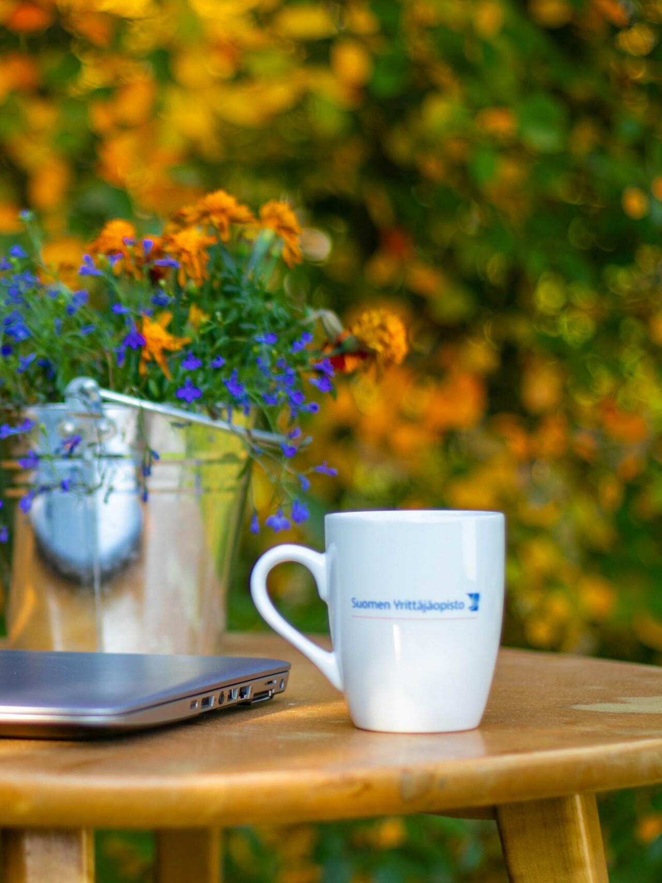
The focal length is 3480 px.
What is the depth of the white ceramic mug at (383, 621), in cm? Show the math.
Edge pixels: (251, 591), (505, 591)
Actual span ≈ 11.4 cm
Span in pixels = 505 - 251 = 254 px
Distance = focal length · actual span / span in pixels = 3480 · 11.4 / 254 = 156.2 cm
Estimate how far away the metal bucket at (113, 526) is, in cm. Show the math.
Edge pixels: (116, 398), (116, 651)
Actual span ≈ 12.9 cm
Span in pixels = 651 - 398 = 253 px
Distance = focal length · actual span / span in pixels = 3480 · 12.9 / 253 = 177.4 cm
